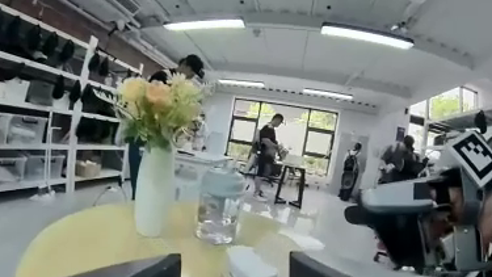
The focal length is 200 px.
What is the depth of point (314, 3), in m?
2.104
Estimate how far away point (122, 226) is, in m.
0.346
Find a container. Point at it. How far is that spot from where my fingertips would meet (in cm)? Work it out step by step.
Where the fingertips would meet: at (254, 249), depth ≈ 11.0 cm
Container: at (222, 184), depth ≈ 38.5 cm
Forward = object depth - fingertip depth = 38.5 - 11.0 = 27.5 cm
Right of the fingertips ≈ -4.4 cm
Down from the fingertips ≈ -0.3 cm
Straight-line distance = sqrt(forward^2 + right^2 + down^2) = sqrt(27.5^2 + (-4.4)^2 + (-0.3)^2) = 27.9 cm
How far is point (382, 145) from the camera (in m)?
5.136
